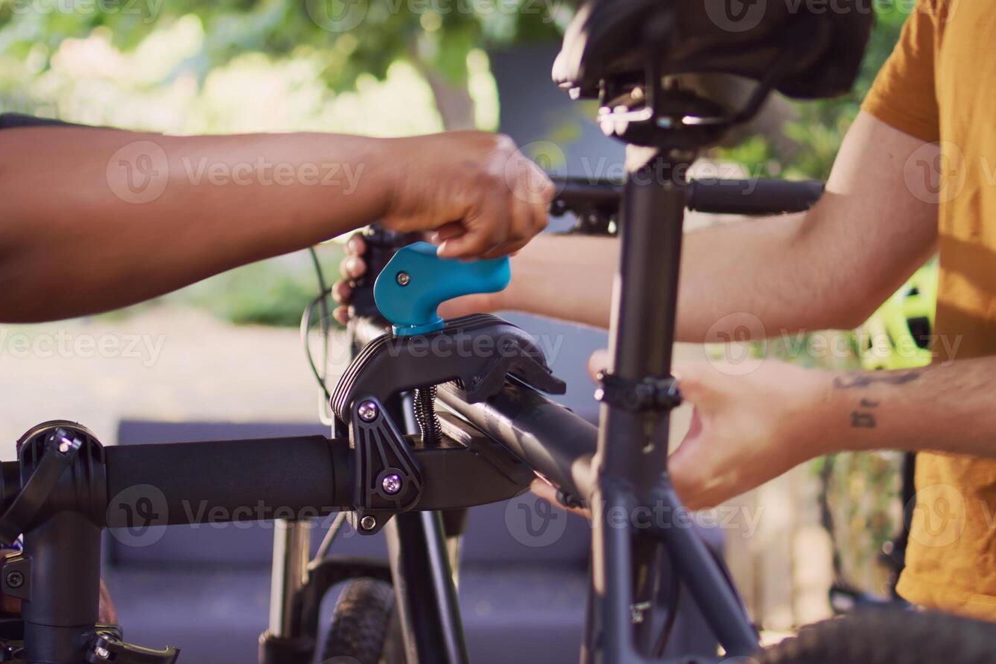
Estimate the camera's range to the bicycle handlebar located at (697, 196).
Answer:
148.7 cm
